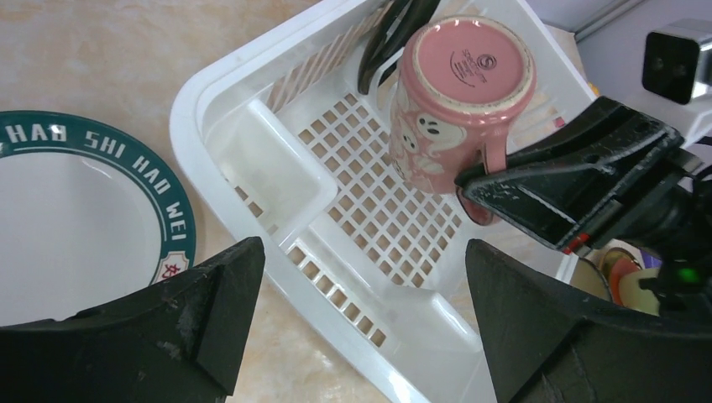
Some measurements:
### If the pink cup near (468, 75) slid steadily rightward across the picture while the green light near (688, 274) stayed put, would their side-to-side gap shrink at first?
yes

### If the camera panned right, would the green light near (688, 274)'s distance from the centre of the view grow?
no

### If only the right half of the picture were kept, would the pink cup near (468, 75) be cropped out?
no

